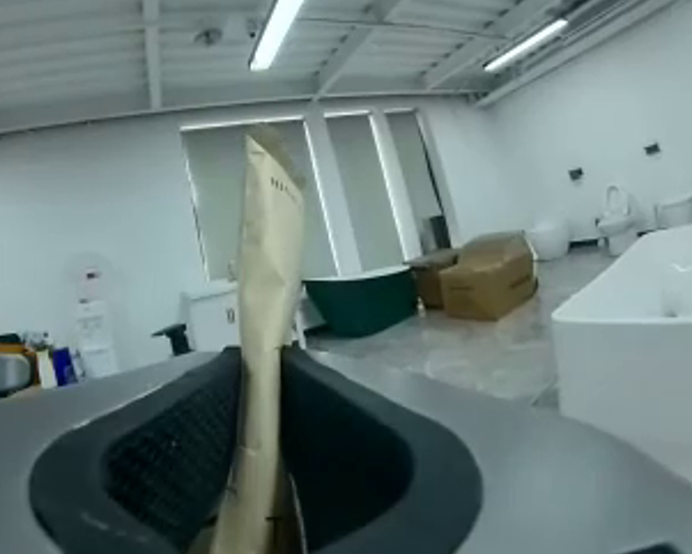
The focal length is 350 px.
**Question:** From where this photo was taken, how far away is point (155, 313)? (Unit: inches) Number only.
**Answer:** 127.6

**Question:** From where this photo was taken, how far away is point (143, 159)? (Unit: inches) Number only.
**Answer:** 121.4

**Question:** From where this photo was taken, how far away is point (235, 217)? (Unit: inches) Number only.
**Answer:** 145.0

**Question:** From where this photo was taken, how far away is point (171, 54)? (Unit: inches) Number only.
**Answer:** 90.9

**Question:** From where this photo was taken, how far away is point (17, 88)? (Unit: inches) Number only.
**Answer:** 74.0

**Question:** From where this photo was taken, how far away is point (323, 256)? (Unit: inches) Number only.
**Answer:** 166.3

